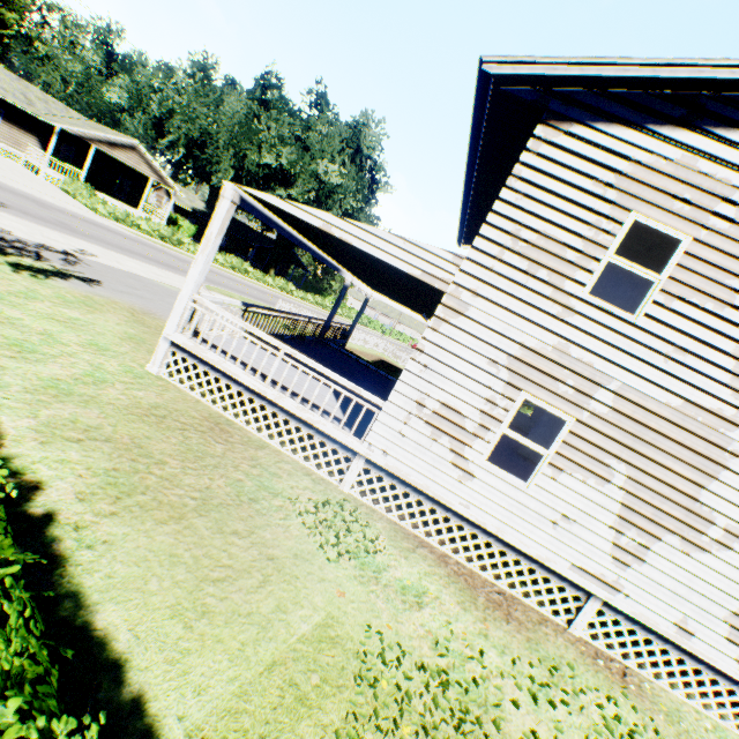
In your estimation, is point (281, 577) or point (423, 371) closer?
point (281, 577)

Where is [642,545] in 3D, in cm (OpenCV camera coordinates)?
(484, 312, 655)

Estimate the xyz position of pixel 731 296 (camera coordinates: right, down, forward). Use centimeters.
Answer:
(592, -120, 604)

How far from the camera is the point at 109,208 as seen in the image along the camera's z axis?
2767 centimetres

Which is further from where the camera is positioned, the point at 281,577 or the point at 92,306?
the point at 92,306

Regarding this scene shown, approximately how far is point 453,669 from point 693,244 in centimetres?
741

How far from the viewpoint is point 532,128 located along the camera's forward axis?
7.03m

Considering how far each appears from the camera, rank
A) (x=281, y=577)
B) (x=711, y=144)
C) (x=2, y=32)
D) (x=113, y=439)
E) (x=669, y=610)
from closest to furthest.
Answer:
(x=281, y=577)
(x=113, y=439)
(x=711, y=144)
(x=669, y=610)
(x=2, y=32)

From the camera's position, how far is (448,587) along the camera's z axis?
20.7 ft

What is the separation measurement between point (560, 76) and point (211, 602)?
881 centimetres

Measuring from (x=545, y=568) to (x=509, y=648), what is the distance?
1878mm

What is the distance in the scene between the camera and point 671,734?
18.4 feet

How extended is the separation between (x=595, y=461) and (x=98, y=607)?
729 cm

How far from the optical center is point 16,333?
22.9 ft

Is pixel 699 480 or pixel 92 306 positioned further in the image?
pixel 92 306

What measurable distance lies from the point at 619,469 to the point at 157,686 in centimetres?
714

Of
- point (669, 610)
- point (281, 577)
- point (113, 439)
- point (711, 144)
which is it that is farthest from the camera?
point (669, 610)

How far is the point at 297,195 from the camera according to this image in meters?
38.2

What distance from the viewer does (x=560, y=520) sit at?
22.3ft

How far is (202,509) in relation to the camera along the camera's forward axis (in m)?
5.14

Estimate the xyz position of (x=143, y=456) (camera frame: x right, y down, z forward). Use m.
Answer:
(-3.39, 1.31, 5.55)

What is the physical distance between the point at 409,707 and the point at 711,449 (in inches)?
246

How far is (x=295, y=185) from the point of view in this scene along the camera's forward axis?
38094mm
